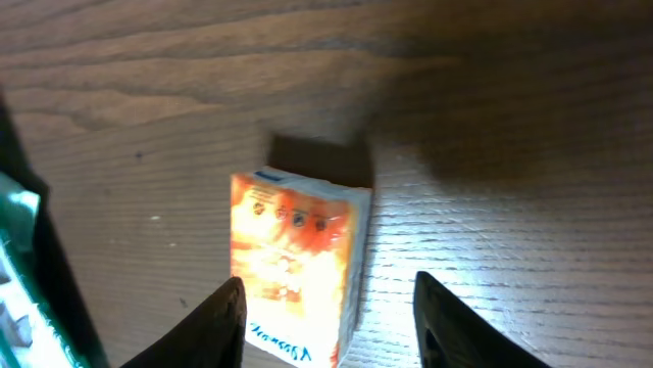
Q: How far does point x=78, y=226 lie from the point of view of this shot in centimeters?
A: About 21.2 centimeters.
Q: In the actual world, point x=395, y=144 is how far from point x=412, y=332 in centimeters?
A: Approximately 8.1 centimeters.
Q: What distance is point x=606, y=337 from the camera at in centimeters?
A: Point x=606, y=337 sits about 11.4 centimeters away.
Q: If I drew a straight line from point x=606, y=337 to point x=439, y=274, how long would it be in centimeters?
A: roughly 5.8 centimeters
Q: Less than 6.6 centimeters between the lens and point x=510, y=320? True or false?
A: False
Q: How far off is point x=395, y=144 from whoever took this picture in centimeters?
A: Around 12.7 centimeters.
